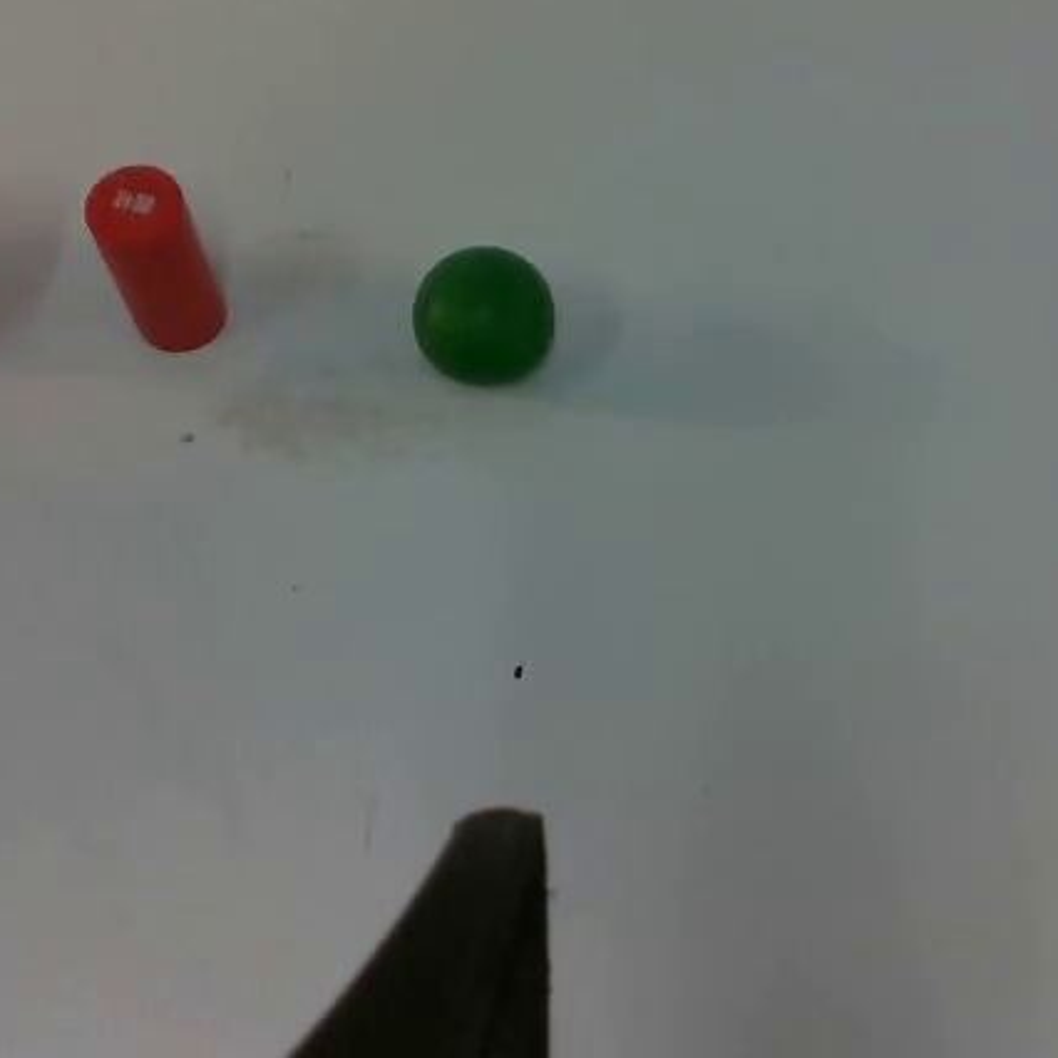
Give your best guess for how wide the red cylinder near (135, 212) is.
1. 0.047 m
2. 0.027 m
2. 0.027 m
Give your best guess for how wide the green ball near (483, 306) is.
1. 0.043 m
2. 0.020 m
1. 0.043 m
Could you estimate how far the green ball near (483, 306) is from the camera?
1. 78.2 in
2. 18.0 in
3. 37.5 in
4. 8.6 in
2. 18.0 in
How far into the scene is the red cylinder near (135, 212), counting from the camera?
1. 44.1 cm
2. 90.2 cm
1. 44.1 cm
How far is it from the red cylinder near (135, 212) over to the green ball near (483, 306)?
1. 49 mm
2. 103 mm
2. 103 mm
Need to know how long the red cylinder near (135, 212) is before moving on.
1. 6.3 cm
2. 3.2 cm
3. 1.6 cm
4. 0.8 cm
1. 6.3 cm
